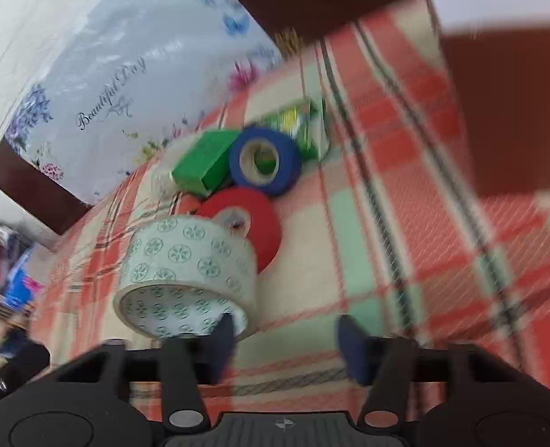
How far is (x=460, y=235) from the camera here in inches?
6.15

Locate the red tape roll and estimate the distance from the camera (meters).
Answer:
(256, 217), 0.235 meters

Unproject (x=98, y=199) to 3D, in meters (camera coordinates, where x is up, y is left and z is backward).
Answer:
(0.051, 0.353, -0.598)

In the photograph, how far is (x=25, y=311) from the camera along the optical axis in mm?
529

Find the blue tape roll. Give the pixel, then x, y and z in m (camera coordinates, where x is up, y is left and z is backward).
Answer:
(267, 161), at (0.049, 0.006, -0.260)

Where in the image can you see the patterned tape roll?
(189,271)

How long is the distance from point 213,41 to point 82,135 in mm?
275

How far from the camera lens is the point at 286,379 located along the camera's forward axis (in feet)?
0.550

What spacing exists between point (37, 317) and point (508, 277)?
67.3 centimetres

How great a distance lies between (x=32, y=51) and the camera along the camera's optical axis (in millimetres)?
374

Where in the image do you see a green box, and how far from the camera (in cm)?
(200, 161), 29.2 cm

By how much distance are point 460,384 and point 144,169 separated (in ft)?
1.656

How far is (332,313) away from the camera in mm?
177

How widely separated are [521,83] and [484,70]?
17mm

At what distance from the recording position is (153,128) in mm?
491

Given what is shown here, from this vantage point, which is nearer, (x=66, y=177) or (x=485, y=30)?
(x=485, y=30)

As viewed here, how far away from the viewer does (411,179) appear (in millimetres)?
195

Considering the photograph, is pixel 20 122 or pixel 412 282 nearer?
pixel 412 282

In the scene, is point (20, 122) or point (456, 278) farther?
point (20, 122)

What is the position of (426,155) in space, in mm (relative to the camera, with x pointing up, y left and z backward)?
(46, -98, -198)

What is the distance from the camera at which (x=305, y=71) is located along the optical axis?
1.148 feet
